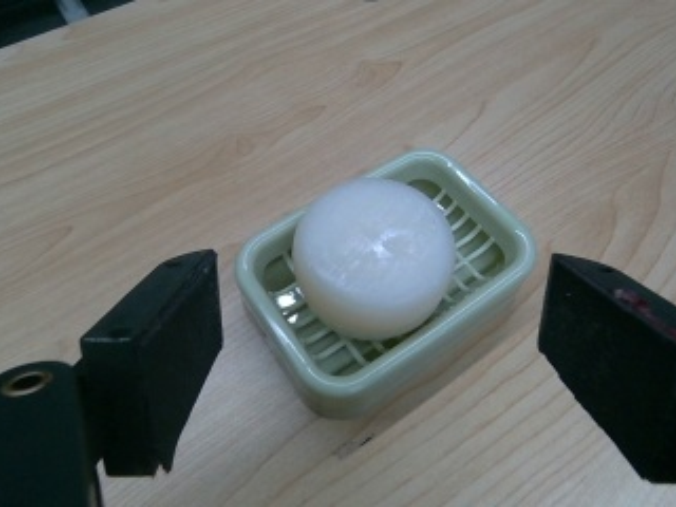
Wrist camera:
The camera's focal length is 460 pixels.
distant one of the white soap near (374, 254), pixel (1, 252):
pixel (1, 252)
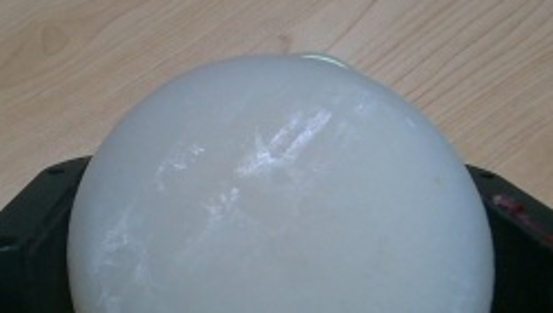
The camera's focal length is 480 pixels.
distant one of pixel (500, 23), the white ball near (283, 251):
pixel (500, 23)
